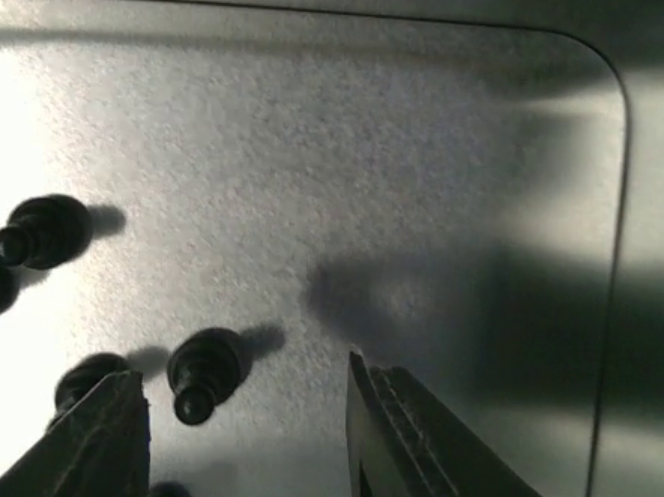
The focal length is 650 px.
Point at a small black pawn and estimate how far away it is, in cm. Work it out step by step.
Pixel: (41, 240)
Edge pixels: (41, 197), (41, 269)
Span in pixels = 269 - 197 = 72 px
Real span: about 1.5 cm
Depth = focal length * real span / span in pixels = 650 * 1.5 / 72 = 13.5 cm
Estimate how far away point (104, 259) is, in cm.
14.2
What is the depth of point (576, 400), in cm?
14.0
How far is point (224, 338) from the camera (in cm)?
14.2
